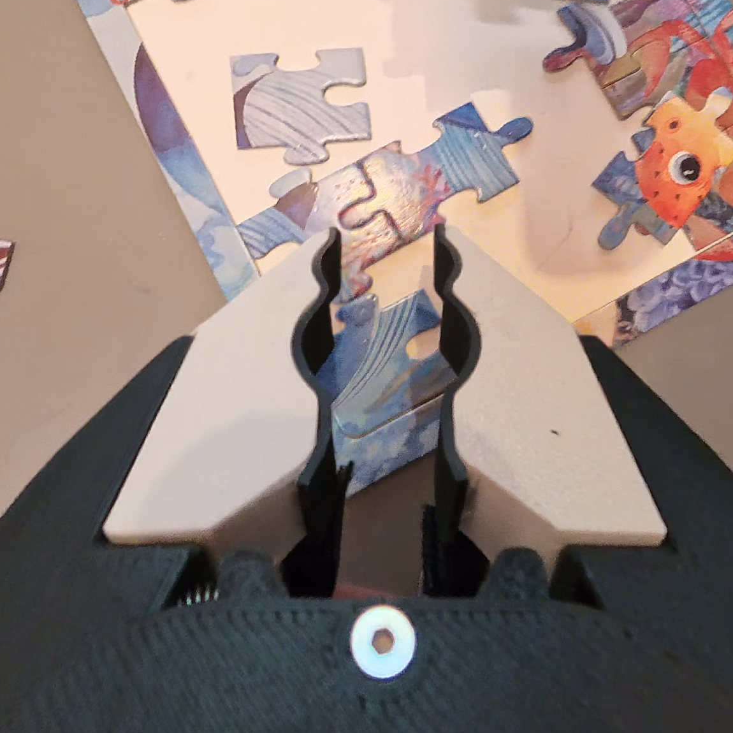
The camera's distance to the point at [516, 288] comes out to 0.104 m.
The photo places the point at [616, 408] at a depth of 0.079 m.
The distance from the point at [516, 288] to the point at [237, 24] is 0.145 m.
In this image, the depth of the point at [425, 138] is roughly 0.171 m.
The distance from the camera to the point at [237, 24] is 0.167 m.
